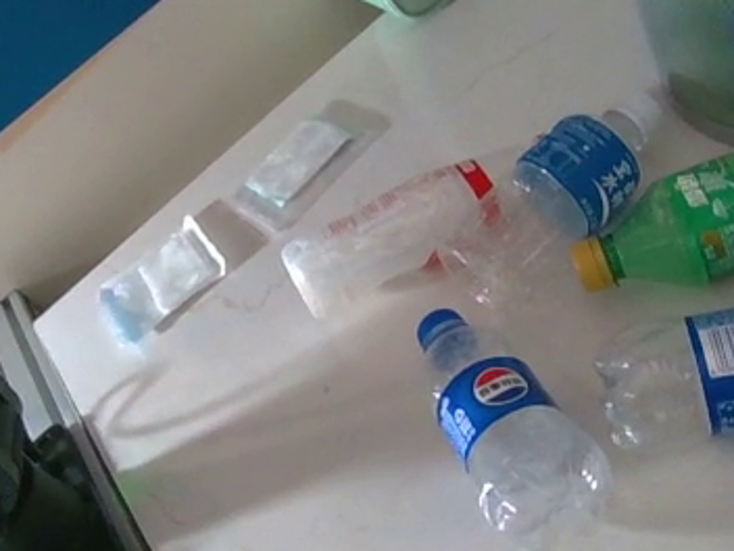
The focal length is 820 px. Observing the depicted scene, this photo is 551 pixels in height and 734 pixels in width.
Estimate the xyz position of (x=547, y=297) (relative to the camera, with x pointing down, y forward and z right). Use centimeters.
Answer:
(1.3, 48.6, 10.7)

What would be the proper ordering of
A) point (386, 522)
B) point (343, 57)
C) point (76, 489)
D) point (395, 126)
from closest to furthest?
point (386, 522) < point (76, 489) < point (395, 126) < point (343, 57)

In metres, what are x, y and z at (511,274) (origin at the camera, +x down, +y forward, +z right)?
(-0.001, 0.495, 0.087)

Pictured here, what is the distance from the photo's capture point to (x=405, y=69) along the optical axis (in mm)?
722

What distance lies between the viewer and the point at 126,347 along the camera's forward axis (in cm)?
65.4

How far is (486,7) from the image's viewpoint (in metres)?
0.726

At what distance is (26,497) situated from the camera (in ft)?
1.606

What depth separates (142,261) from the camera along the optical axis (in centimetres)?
70.7

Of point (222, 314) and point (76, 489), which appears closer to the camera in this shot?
point (76, 489)

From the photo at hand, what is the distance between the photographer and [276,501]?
495mm

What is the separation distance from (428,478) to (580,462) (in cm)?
10.5

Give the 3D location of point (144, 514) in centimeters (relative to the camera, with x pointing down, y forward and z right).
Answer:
(15.6, 53.7, -14.5)

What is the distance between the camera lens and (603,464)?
1.250 ft

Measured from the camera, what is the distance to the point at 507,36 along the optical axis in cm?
68.2

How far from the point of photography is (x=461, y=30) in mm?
719

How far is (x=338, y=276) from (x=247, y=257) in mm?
144

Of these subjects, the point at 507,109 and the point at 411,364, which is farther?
the point at 507,109

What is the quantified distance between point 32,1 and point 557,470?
1.883ft

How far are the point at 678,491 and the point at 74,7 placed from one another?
60.7 centimetres

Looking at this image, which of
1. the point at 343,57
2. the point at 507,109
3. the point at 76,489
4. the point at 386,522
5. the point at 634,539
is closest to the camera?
the point at 634,539

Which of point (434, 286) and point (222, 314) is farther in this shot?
point (222, 314)

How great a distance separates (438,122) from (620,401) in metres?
0.332

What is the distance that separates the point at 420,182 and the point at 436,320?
0.102 meters
